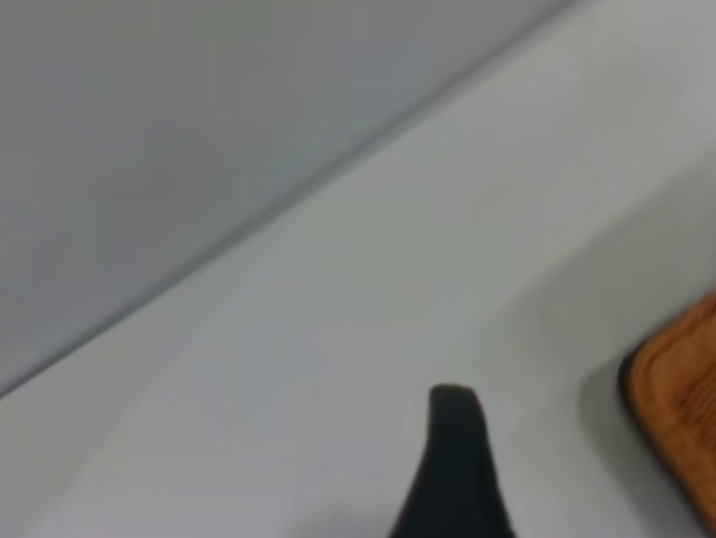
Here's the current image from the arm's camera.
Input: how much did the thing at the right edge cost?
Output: can't tell from the photo
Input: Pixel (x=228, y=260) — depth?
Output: 0.695 metres.
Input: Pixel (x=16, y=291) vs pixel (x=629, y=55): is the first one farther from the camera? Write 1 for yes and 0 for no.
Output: 0
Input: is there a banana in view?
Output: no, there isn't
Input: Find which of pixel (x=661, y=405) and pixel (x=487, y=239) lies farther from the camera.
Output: Pixel (x=487, y=239).
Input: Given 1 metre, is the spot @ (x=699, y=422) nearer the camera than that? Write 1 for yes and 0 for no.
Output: 1
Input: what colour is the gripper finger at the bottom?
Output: the gripper finger is black.
